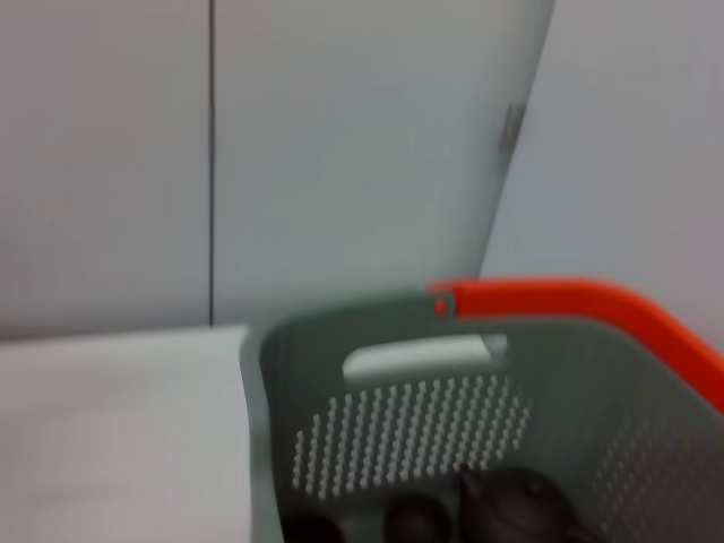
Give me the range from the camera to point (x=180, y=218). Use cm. ~59.6 centimeters
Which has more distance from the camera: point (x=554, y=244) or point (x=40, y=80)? point (x=554, y=244)
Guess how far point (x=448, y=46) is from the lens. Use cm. ~57.5 centimeters
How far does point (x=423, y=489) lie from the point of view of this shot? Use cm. ~50.2 centimeters
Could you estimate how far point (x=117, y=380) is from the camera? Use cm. ~58.1 centimeters
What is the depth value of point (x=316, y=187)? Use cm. ~61.6 centimeters
